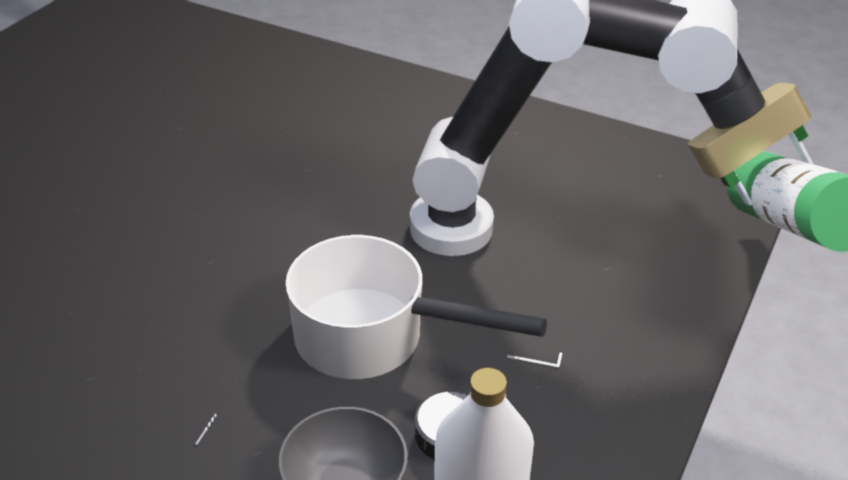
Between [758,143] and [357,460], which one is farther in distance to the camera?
[758,143]

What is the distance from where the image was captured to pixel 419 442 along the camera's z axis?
3.880 ft

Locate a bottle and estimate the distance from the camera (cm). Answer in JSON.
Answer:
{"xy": [796, 198], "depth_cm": 120.2}

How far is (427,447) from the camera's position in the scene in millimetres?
1171

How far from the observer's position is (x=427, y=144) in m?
1.415

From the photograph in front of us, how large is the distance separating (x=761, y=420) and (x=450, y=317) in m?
1.052

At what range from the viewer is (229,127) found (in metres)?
1.703

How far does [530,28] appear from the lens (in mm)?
1207

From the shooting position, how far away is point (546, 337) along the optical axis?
133.5 centimetres

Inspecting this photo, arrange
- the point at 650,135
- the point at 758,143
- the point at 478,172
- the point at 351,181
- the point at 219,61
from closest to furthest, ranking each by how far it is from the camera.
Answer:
the point at 758,143, the point at 478,172, the point at 351,181, the point at 650,135, the point at 219,61

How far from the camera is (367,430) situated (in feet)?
3.877

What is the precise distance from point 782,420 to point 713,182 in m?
0.670

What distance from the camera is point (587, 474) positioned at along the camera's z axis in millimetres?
1168

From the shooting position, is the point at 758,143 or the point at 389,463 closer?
the point at 389,463

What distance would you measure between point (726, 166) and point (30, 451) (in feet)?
2.981

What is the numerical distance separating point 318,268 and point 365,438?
0.265m

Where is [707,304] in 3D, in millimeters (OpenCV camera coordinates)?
(386, 88, 1385)

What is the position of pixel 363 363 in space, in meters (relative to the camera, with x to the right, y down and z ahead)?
(-0.075, 0.153, 1.259)
